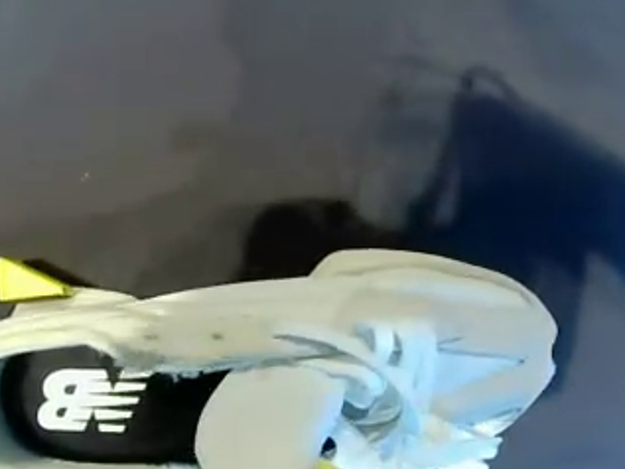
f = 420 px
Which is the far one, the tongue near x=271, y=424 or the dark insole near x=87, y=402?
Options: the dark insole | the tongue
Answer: the dark insole
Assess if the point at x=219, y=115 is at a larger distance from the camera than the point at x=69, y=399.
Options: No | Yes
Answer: Yes
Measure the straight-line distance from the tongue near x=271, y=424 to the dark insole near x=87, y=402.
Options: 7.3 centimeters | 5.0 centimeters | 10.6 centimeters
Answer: 10.6 centimeters
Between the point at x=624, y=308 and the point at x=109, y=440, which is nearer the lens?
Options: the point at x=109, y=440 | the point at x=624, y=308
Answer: the point at x=109, y=440
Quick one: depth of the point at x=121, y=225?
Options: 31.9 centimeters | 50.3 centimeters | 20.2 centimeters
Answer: 20.2 centimeters
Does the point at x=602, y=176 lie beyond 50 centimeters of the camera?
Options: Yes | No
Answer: No
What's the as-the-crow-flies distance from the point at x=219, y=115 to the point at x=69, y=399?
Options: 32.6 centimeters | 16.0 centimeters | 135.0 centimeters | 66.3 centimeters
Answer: 16.0 centimeters
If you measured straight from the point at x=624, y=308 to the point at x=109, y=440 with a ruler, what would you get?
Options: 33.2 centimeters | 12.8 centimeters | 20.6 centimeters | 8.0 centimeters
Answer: 33.2 centimeters
